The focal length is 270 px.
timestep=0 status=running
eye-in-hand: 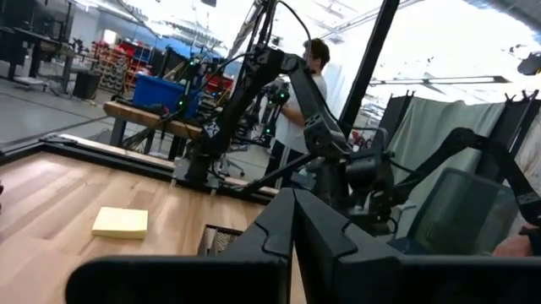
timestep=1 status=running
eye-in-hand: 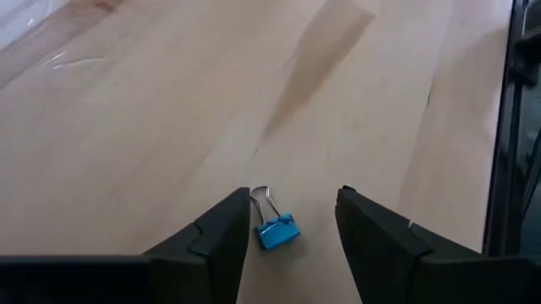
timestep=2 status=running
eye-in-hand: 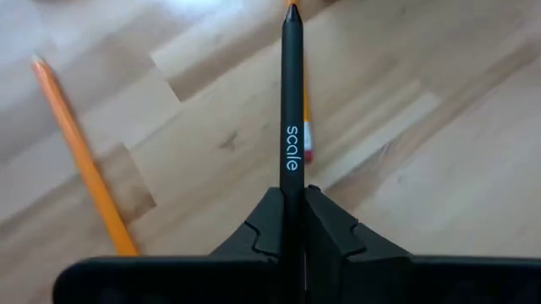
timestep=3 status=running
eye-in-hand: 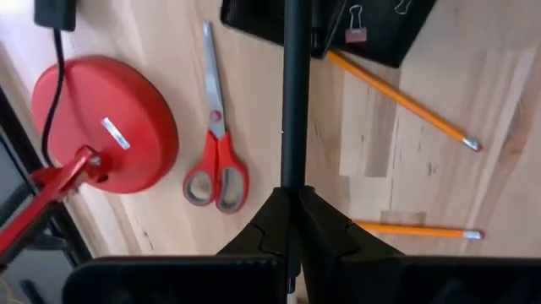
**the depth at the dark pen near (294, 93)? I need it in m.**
0.09 m.

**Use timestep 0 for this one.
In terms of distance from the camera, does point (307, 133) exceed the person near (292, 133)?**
No.

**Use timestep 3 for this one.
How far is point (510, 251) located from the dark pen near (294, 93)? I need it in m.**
0.31 m.

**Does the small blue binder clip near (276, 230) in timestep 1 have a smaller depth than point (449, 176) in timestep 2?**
Yes.

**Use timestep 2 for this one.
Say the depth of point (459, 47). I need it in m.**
0.16 m.

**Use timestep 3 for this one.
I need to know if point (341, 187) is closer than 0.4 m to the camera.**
Yes.

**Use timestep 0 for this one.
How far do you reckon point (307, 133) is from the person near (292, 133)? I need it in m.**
1.50 m.

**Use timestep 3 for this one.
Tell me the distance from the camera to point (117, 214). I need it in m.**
0.35 m.

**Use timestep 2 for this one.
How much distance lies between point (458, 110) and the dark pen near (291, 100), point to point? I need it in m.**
0.10 m.

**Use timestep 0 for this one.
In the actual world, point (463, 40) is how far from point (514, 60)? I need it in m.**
0.59 m.

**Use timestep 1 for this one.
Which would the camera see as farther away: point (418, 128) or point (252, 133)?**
Point (418, 128).

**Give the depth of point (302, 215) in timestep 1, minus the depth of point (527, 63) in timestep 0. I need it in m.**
-2.98 m.

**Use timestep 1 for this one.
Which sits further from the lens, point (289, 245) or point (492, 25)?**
Point (492, 25).

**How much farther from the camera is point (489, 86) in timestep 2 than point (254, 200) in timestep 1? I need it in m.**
0.03 m.

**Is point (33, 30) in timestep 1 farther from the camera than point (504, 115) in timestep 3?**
No.

